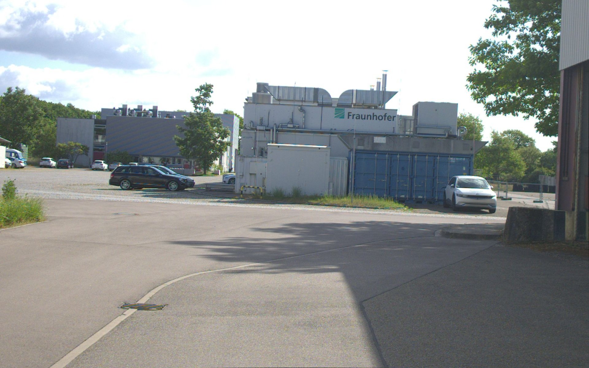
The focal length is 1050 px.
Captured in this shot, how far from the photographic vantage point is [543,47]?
32.3 metres

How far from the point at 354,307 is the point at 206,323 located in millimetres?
1892

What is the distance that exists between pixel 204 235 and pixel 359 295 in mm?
10064

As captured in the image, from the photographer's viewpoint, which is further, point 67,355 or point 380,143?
point 380,143

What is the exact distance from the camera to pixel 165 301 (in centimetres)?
1256

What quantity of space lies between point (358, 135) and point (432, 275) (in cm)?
3706

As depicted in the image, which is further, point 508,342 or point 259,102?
point 259,102

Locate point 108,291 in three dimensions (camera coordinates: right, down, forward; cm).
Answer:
(-230, 138, 1312)

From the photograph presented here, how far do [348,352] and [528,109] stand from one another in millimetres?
25242

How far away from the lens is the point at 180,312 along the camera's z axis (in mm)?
11695

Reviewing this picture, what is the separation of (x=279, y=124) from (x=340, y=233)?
34.3 metres

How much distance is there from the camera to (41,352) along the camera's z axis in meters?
8.81

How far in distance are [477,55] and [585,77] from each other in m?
10.8

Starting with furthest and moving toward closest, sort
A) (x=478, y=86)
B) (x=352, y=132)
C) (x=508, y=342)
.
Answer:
(x=352, y=132) > (x=478, y=86) > (x=508, y=342)

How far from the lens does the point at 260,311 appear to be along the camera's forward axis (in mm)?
11757

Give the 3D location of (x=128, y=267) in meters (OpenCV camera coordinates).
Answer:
(-2.47, 1.30, 15.84)

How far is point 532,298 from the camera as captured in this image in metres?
13.0

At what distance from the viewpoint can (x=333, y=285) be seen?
1418 centimetres

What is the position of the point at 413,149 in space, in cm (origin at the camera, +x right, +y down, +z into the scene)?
(600, -150, 5232)

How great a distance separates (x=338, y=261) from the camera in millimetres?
18112

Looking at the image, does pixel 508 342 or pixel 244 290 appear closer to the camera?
pixel 508 342

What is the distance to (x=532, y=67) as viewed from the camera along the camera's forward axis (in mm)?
30108

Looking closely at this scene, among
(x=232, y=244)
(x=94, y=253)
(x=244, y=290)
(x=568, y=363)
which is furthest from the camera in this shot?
(x=232, y=244)
